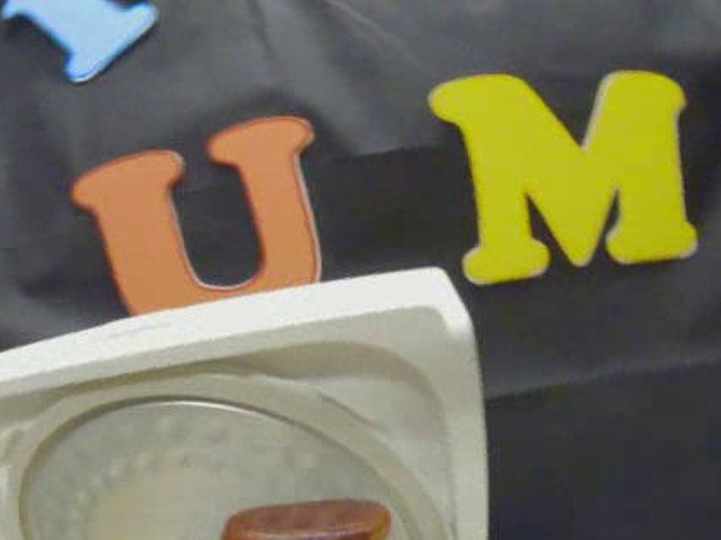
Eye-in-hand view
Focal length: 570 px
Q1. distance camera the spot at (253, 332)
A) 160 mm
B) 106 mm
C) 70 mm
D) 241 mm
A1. A

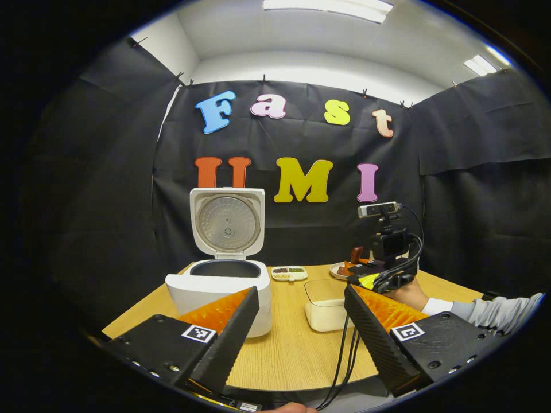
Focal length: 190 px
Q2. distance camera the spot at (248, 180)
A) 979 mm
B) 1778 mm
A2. A

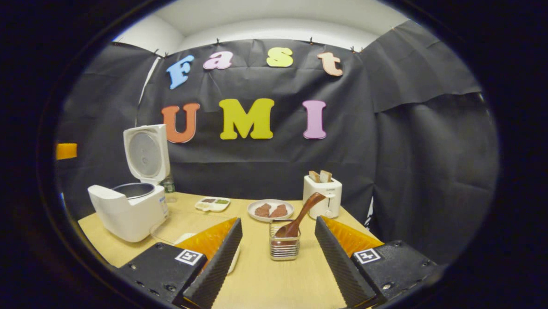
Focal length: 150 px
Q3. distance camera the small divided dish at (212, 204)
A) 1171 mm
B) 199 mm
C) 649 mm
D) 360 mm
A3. C

